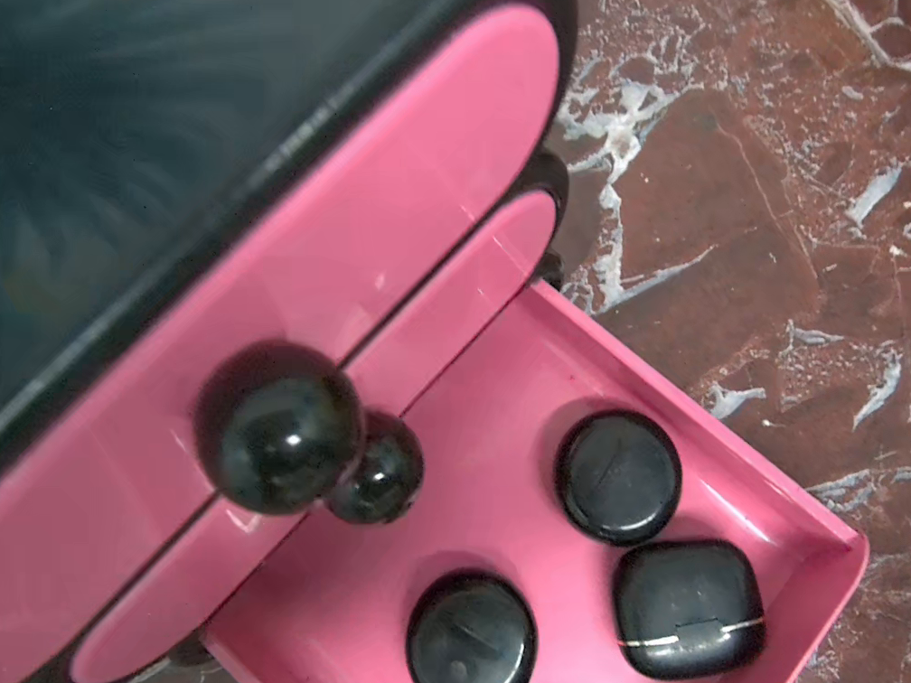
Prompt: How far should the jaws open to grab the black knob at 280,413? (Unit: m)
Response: 0.028

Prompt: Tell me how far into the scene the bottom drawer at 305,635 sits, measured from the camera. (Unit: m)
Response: 0.238

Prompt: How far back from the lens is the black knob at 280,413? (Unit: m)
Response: 0.103

